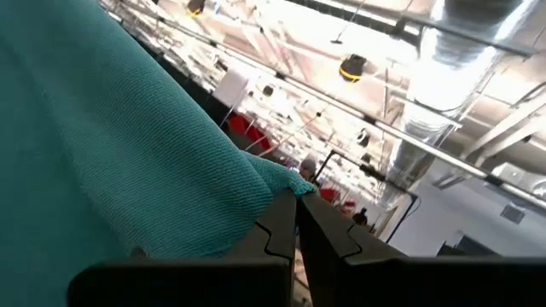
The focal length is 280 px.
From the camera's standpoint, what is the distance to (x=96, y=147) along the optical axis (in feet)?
0.47

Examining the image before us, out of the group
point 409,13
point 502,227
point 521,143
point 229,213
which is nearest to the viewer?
point 229,213

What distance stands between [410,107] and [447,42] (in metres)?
0.92

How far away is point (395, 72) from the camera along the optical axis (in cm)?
280.1

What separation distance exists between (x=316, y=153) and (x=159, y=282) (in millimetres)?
4304

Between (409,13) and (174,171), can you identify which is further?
(409,13)

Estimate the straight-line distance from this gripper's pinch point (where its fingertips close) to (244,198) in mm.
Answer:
22

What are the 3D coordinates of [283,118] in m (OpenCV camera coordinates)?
(0.186, -0.573, 4.358)

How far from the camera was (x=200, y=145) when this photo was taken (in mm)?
120

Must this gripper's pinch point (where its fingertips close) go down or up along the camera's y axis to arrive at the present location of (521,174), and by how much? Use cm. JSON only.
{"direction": "down", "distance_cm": 19.2}

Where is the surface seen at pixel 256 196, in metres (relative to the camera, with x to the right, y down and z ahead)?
(-0.006, 0.017, 0.113)

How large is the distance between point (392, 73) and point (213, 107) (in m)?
2.58

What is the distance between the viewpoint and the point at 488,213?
3448 mm

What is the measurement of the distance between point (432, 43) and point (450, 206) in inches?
98.26

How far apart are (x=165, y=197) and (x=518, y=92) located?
3096 millimetres

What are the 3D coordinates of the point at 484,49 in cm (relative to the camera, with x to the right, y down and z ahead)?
(136.8, -67.5, 176.6)

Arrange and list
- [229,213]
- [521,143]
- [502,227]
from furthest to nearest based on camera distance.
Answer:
[502,227] → [521,143] → [229,213]

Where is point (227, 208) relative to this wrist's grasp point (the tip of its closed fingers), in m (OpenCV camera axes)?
(-0.029, 0.004, 0.007)

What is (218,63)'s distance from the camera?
441.9 cm

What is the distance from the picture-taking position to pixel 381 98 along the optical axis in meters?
3.26

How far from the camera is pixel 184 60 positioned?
4.58m

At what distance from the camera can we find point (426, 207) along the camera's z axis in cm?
367.1

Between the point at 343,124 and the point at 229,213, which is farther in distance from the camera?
the point at 343,124

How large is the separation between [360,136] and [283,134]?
117.1cm

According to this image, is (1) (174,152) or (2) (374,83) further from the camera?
(2) (374,83)

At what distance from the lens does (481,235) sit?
11.280ft

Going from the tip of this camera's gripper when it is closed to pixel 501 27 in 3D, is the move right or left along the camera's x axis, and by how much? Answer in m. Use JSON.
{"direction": "right", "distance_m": 1.334}
